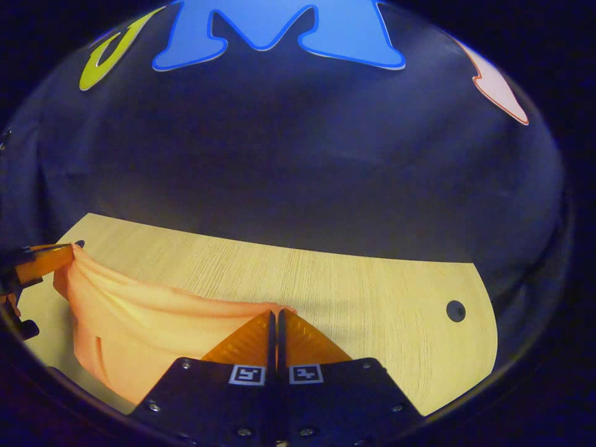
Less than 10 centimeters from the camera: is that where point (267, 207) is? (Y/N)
N.
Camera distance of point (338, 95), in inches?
Roughly 7.7 inches from the viewpoint.
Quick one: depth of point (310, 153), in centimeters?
Roughly 25.3 centimeters.
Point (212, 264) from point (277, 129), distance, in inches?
Around 10.4 inches, point to point.
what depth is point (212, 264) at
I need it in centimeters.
Its depth is about 31.5 centimeters.
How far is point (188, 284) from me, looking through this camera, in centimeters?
Depth: 27.0 centimeters.
